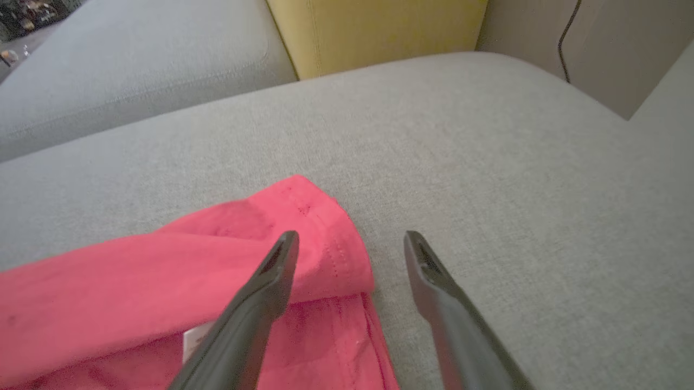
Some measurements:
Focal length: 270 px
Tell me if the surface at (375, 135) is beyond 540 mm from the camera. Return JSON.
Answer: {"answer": false}
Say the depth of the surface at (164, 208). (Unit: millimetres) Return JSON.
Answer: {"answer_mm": 196}
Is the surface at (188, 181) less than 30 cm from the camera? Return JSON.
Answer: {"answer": true}
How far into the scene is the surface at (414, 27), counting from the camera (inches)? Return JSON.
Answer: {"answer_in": 15.4}
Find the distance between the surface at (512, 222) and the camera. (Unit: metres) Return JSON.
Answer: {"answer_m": 0.169}
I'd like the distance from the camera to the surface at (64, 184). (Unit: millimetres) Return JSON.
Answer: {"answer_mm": 235}
